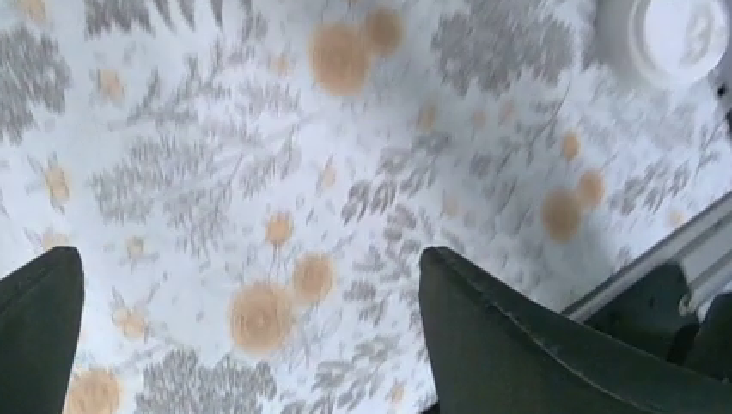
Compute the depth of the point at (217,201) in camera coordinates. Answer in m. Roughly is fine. Roughly 0.43 meters
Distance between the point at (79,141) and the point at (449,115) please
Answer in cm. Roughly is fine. Roughly 26 centimeters
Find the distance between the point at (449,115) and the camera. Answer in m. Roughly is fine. Roughly 0.53 meters
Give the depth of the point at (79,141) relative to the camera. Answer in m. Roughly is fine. Roughly 0.38 meters
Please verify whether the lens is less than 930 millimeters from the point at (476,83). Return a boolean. True
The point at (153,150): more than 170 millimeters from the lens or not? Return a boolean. True
